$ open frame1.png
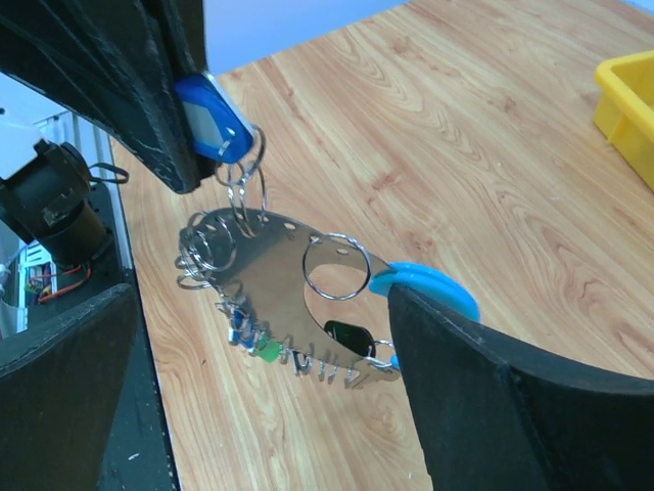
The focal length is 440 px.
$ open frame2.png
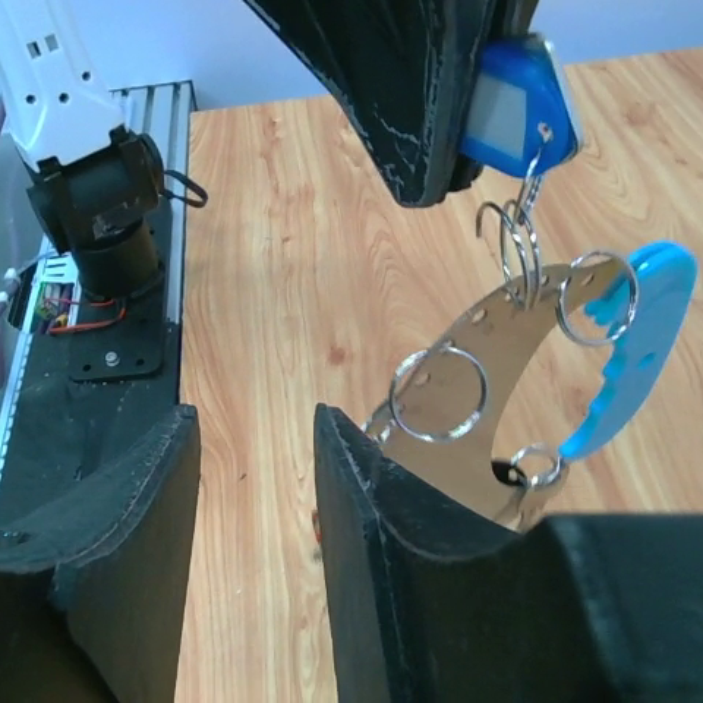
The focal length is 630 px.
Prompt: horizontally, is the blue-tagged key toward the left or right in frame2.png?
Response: right

